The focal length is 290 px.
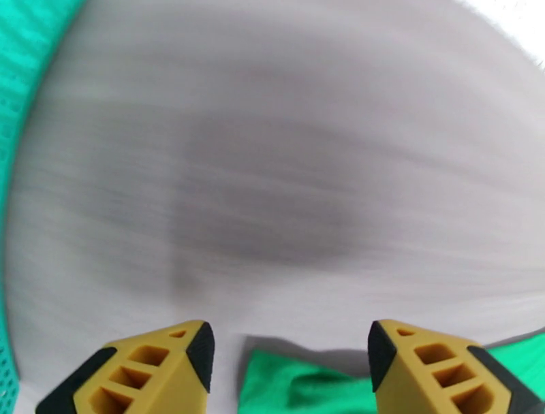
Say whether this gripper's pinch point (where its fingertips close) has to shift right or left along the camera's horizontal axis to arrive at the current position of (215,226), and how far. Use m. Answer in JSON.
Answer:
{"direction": "left", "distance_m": 0.026}

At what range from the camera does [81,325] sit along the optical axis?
0.10 m

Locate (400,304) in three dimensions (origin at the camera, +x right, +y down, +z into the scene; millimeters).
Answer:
(55, 46, 116)

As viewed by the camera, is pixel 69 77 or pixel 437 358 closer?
pixel 437 358

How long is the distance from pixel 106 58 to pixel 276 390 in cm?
16.5

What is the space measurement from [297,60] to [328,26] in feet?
0.08

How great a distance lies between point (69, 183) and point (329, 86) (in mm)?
116

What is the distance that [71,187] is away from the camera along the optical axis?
0.309 ft

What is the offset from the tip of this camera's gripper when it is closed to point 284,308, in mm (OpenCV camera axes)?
(-1, -7, 18)

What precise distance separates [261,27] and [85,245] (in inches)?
4.62

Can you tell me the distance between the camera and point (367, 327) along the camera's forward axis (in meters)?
0.11

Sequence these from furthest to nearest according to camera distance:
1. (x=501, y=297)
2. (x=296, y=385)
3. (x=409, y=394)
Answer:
(x=501, y=297), (x=296, y=385), (x=409, y=394)

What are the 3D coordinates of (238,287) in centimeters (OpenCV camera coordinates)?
(-1.6, 3.2, 10.6)

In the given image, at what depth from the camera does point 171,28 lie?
0.10 m

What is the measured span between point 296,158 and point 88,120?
89mm

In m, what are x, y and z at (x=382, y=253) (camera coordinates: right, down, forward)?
(0.043, 0.021, 0.114)

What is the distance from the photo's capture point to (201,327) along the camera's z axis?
8.3cm

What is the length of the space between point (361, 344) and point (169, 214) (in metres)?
0.10

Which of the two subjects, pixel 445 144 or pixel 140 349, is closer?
pixel 140 349

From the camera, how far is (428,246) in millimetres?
117

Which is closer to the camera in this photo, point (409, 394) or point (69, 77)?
point (409, 394)

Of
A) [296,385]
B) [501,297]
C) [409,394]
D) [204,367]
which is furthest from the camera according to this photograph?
[501,297]

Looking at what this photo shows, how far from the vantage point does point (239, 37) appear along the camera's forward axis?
10.3cm

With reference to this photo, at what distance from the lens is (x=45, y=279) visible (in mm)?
92

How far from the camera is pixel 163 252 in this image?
0.10 m

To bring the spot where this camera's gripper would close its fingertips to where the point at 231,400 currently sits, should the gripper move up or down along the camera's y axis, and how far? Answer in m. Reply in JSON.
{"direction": "down", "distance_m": 0.043}

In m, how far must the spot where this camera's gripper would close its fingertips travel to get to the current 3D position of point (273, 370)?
0.03
